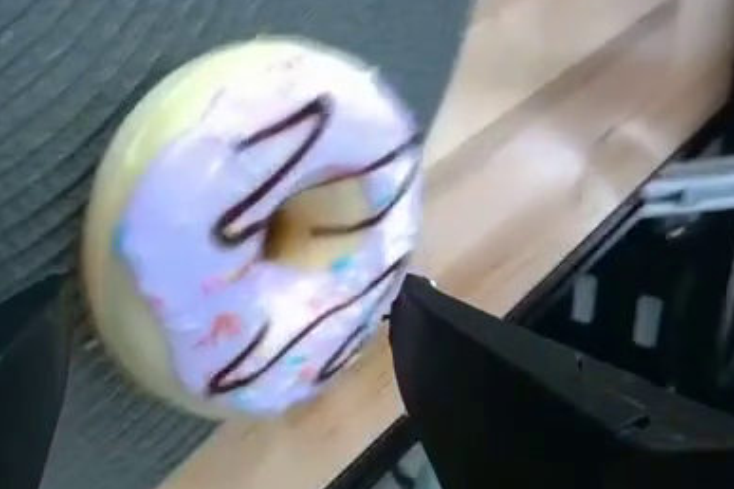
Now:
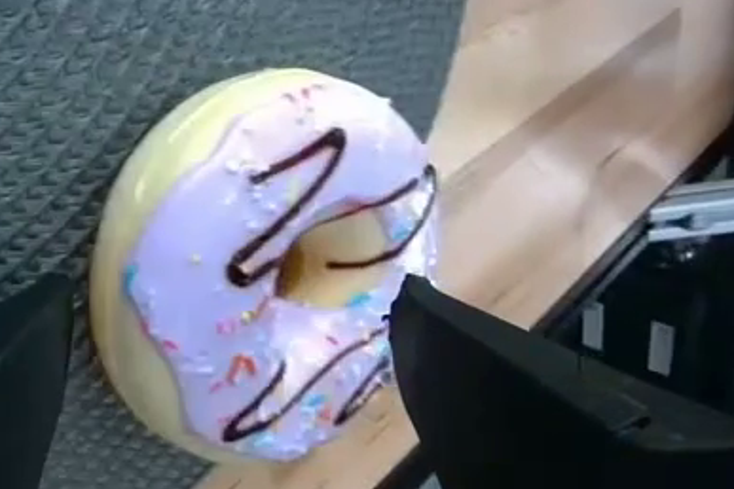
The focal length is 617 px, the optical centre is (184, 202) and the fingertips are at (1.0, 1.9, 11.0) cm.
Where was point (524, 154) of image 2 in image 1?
[527, 128]
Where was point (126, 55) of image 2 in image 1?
[169, 27]
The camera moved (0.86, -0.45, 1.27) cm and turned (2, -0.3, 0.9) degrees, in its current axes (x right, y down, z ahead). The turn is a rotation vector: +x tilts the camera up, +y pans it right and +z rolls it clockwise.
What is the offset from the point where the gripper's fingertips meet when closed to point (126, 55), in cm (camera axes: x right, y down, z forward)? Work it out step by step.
In image 1: (169, 27)
Lens distortion: small
Corrected for the turn = (169, 27) rotated by (-2, 0.3, -0.9) degrees = (170, 50)
Shift in x = 170 − 126 = 44 px
Pixels from centre = 170 − 184 = -14 px
Depth = (focal length × move right − pixels from centre × move ahead) / shift = (617 × 0.86 − (-14) × 1.27) / 44 = (530.62 − (-17.78)) / 44 = 548.4 / 44 = 12.5 cm
Right of the camera = (x − centre x) × depth / focal length = (126 − 184) × 12.5 / 617 = -1.2 cm
Down from the camera = (y − centre y) × depth / focal length = (55 − 202) × 12.5 / 617 = -3.0 cm
Offset = (right, down, depth) − fingertips = (-1.2, -3.0, 12.5) − (1.0, 1.9, 11.0) = (-2.2, -4.9, 1.5) cm
Is that point where the fingertips would close? no
